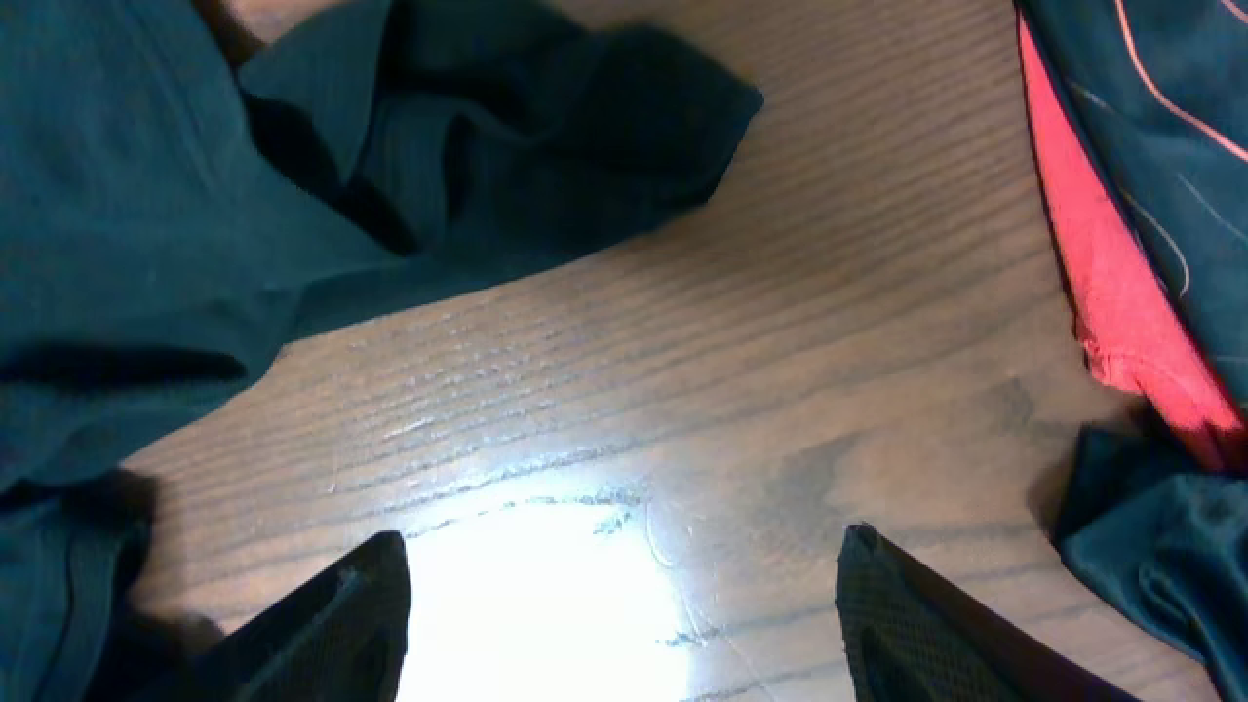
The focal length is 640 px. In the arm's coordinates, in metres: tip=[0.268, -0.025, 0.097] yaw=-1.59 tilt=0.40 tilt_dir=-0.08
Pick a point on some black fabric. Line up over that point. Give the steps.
Black fabric: at (1176, 176)
Going straight down, the gripper lands at: (612, 445)
Offset right in the picture ~ 0.161 m
Offset up in the picture ~ 0.082 m
Picture right, in the arm's axes = (cos(yaw), sin(yaw)) = (cos(-1.59), sin(-1.59)) = (-0.019, -1.000)
Picture up, in the arm's axes = (-sin(yaw), cos(yaw)) = (1.000, -0.019)
Move = offset right * picture right + offset up * picture up = 0.161 * (-0.019, -1.000) + 0.082 * (1.000, -0.019) = (0.079, -0.163) m
New position = tip + move = (0.268, -0.025) + (0.079, -0.163) = (0.347, -0.188) m
Distance to move = sqrt(0.079**2 + (-0.163)**2) = 0.181 m
Lined up already (within 0.02 m)? 0.181 >= 0.02, so no
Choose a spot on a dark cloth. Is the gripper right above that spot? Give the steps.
Dark cloth: at (1151, 535)
Going straight down, the gripper lands at: (612, 445)
Offset right in the picture ~ 0.167 m
Offset up in the picture ~ -0.026 m
Picture right, in the arm's axes = (cos(yaw), sin(yaw)) = (cos(-1.59), sin(-1.59)) = (-0.019, -1.000)
Picture up, in the arm's axes = (-sin(yaw), cos(yaw)) = (1.000, -0.019)
Move = offset right * picture right + offset up * picture up = 0.167 * (-0.019, -1.000) + (-0.026) * (1.000, -0.019) = (-0.029, -0.167) m
New position = tip + move = (0.268, -0.025) + (-0.029, -0.167) = (0.239, -0.192) m
Distance to move = sqrt((-0.029)**2 + (-0.167)**2) = 0.169 m
Lined up (within 0.02 m)? 0.169 >= 0.02, so no
